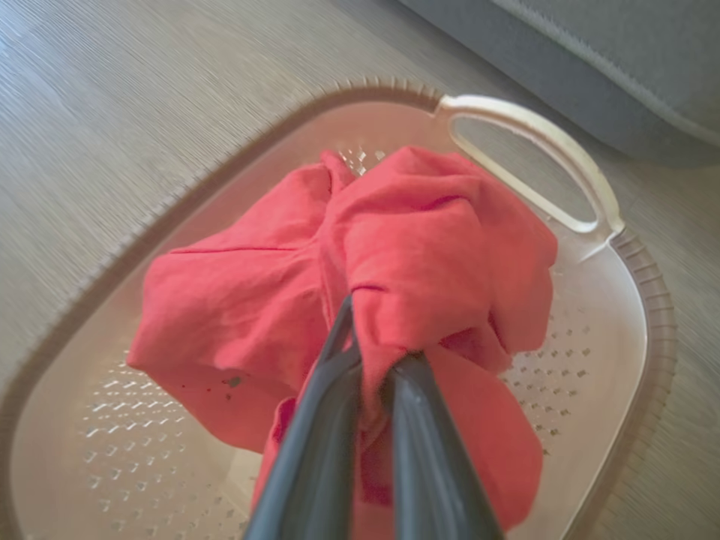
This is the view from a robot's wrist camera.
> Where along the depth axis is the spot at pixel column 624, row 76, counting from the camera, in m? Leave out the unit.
0.227
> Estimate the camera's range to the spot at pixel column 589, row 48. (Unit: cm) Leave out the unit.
23.0
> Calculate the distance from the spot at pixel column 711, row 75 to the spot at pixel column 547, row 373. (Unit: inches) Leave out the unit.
8.0
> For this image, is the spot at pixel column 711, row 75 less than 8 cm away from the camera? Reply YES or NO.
NO
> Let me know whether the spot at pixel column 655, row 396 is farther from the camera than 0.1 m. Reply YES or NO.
YES
